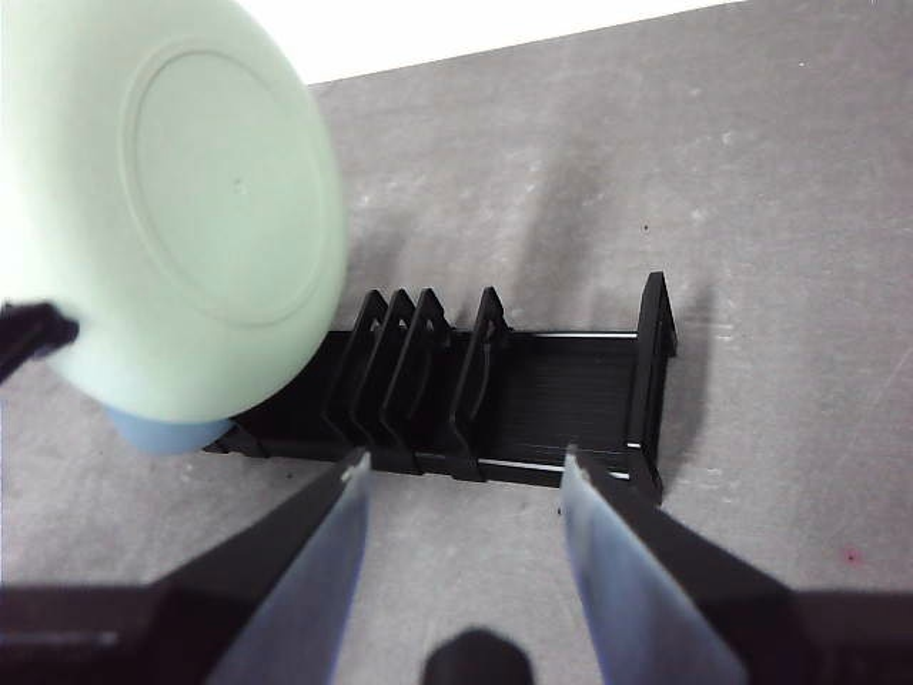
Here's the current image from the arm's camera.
Tell me how far into the scene the green plate at (187, 214) sits, measured from the camera.
Answer:
29.5 cm.
Tell me how far into the scene the rack at (571, 371) sits, measured from the camera.
Answer:
45.9 cm.
Robot, how far up or down in your own frame do you need to shift to line up with the green plate at (187, 214)?
Answer:
Should be 1.9 cm up.
How big is the sideways gap from the hand to the rack at (571, 371), and which way?
Answer:
My estimate is 7.4 cm right.
What lateral offset do the fingertips have to make up to be aligned with the green plate at (187, 214)?
Answer:
About 12.9 cm left, I think.
